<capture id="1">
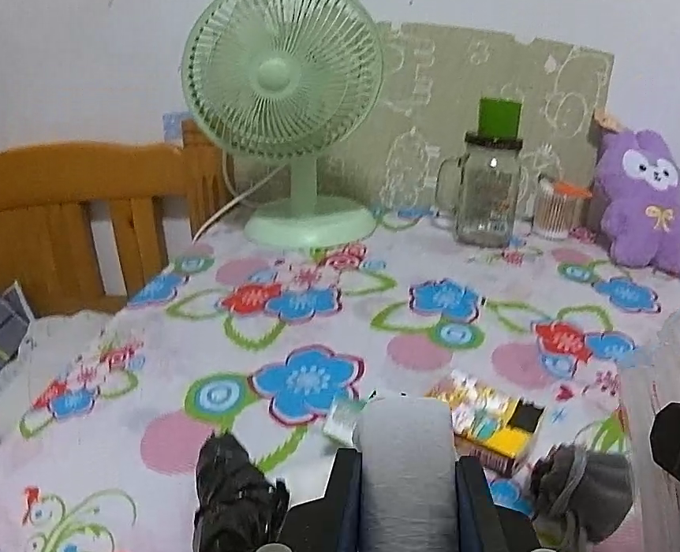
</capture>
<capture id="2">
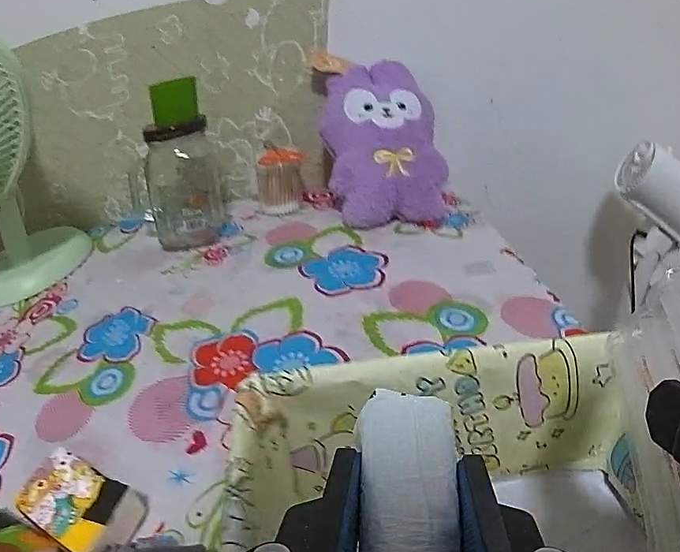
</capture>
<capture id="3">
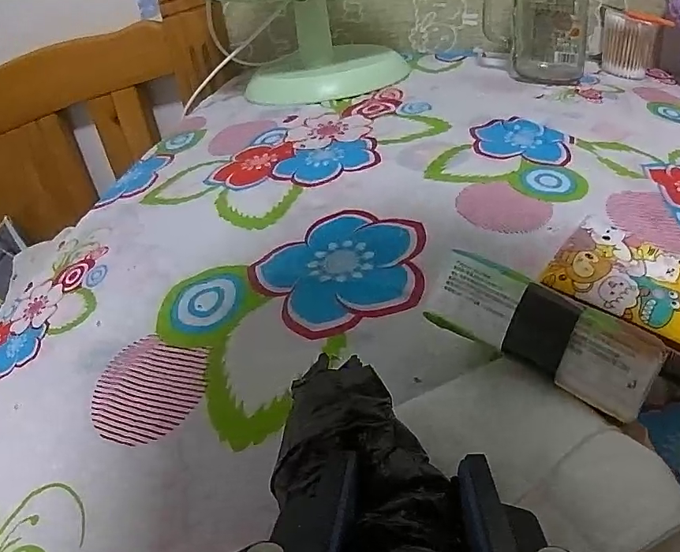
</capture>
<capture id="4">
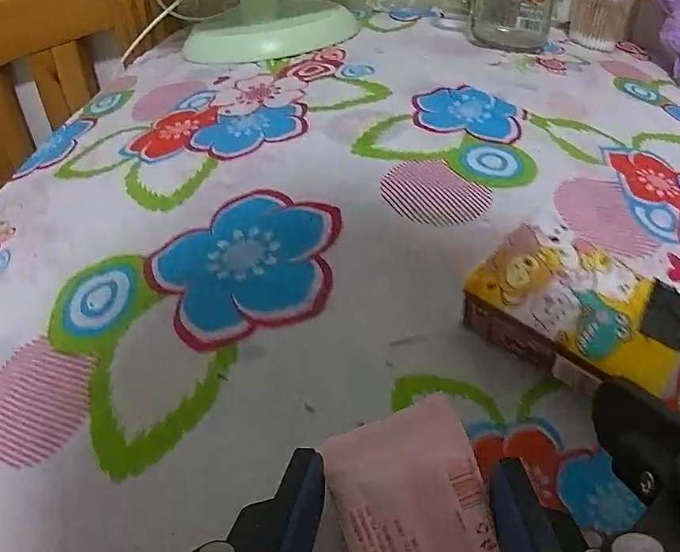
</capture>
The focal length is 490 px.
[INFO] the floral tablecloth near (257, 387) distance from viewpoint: 16 cm.
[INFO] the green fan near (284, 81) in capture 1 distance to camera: 47 cm.
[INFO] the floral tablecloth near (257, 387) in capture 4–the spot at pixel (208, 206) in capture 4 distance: 11 cm.
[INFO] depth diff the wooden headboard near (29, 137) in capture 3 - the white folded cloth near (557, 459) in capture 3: 57 cm.
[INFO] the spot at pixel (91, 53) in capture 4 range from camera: 56 cm.
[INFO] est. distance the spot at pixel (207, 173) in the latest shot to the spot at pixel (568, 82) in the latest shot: 29 cm.
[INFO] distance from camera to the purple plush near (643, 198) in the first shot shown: 55 cm.
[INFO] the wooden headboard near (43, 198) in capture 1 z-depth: 79 cm.
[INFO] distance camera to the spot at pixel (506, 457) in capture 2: 21 cm.
